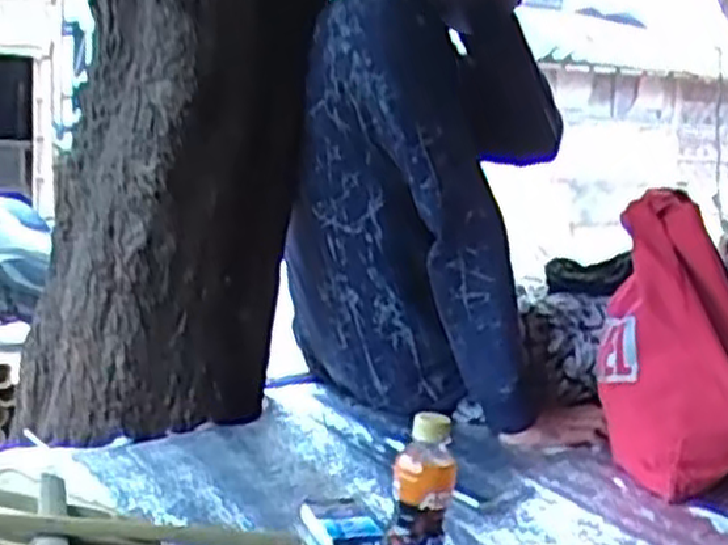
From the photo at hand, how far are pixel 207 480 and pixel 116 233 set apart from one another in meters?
0.297

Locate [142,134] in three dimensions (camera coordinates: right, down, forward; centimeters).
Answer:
(-24.3, -15.2, 112.3)

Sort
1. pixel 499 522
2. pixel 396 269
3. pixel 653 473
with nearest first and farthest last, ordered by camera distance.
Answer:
pixel 499 522, pixel 653 473, pixel 396 269

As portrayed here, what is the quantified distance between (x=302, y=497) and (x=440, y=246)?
34.8 centimetres

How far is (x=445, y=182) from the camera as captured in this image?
115.9 cm

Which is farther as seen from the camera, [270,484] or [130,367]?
[130,367]

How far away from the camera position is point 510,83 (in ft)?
4.391

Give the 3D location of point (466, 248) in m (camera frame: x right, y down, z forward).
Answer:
(0.124, -0.029, 1.231)

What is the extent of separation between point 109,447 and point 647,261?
663 mm

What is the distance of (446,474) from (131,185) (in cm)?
51.0

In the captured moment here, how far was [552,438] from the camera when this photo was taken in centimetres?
130.2

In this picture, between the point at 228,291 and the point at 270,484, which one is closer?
the point at 270,484

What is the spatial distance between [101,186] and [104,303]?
0.134m

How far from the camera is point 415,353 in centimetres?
133.1

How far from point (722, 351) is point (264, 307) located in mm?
559

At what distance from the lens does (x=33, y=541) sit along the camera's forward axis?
2.214 feet

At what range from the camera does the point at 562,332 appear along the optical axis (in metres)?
1.370

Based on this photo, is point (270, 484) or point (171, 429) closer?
point (270, 484)

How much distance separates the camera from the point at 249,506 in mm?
999

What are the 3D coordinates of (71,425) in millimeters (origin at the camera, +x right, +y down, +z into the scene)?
(-334, 174, 1168)

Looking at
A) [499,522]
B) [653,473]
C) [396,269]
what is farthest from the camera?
[396,269]

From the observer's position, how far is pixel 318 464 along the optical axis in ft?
3.642

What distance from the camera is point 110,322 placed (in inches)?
46.31
